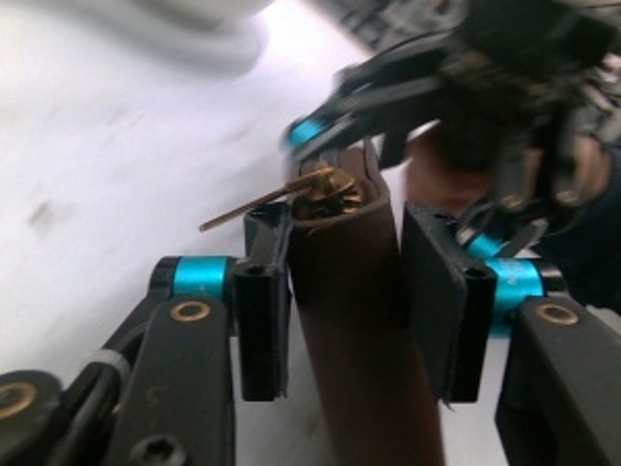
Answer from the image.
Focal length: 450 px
**What's the as-the-crow-flies distance from the pouch near column 354, row 363 to pixel column 106, row 26 in inches? Leave out the unit.**
9.8

**Which one is more distant from the lens: the pouch near column 354, row 363 or pixel column 568, row 11?**
pixel column 568, row 11

**Give me the depth of pixel column 399, row 109. In inches, please. Leave out the unit.**
7.9

**What's the distance to pixel column 212, row 227 from the camera position in inches? Leave out the unit.**
7.8

**Which is closest to the camera between pixel column 106, row 26 and pixel column 7, row 80?**
pixel column 7, row 80

**Distance of pixel column 237, row 252 from the lens in inches? Leave out the unit.**
7.9

**How much distance separates the camera from pixel column 559, row 111 in inches? Leave out the unit.**
7.6

**Pixel column 7, row 80 from pixel column 237, row 252, distance in inches? Leave out the unit.**
4.9

